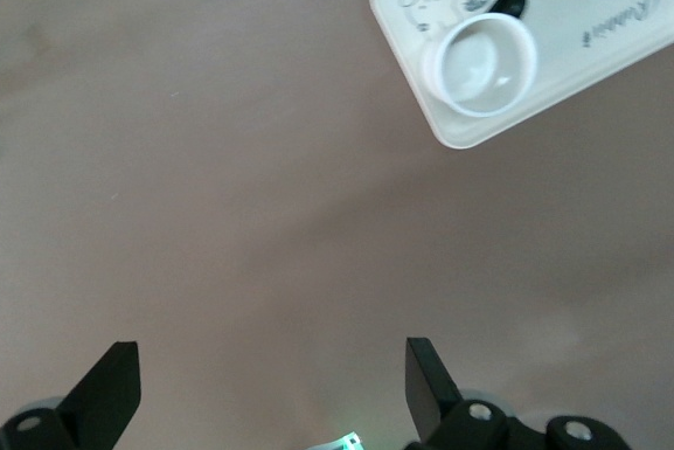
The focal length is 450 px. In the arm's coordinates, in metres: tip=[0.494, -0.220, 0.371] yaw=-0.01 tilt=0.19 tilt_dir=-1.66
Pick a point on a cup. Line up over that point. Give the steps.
Cup: at (480, 63)
Spot straight below the gripper: (299, 143)
Error right in the image ≈ 0.202 m
Error up in the image ≈ 0.087 m
Image right, in the arm's axes = (cos(yaw), sin(yaw)) = (cos(-0.01), sin(-0.01)) = (1.000, -0.010)
Image up, in the arm's axes = (-sin(yaw), cos(yaw)) = (0.010, 1.000)
Move = error right · image right + error up · image up = 0.202 · (1.000, -0.010) + 0.087 · (0.010, 1.000) = (0.203, 0.085) m
Target = tip + move = (0.494, -0.220) + (0.203, 0.085) = (0.697, -0.135) m
Distance to move = √(0.203² + 0.085²) = 0.220 m
Lined up before moving (within 0.02 m)? 0.220 ≥ 0.02, so no
